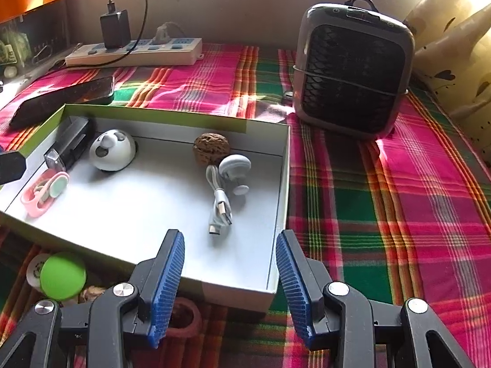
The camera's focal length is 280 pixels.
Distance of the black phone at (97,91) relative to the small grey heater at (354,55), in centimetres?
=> Straight line: 31.0 cm.
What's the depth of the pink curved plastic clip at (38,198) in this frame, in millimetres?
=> 184 mm or so.
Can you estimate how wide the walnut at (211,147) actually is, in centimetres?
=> Approximately 2.9 cm.
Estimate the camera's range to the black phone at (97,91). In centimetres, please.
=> Roughly 32.7 cm from the viewpoint.
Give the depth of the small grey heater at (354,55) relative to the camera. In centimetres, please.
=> Roughly 21.6 cm.
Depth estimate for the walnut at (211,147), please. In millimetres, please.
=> Roughly 219 mm.
